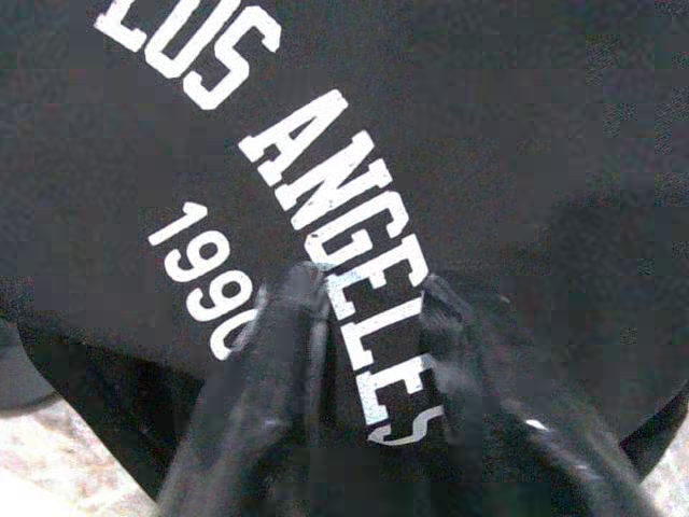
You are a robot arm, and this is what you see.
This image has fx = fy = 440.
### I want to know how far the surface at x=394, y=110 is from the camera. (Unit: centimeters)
9.9

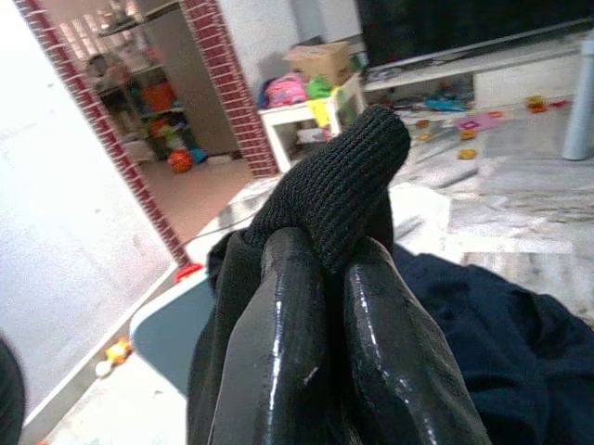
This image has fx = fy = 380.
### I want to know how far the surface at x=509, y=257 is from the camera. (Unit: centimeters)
115.4

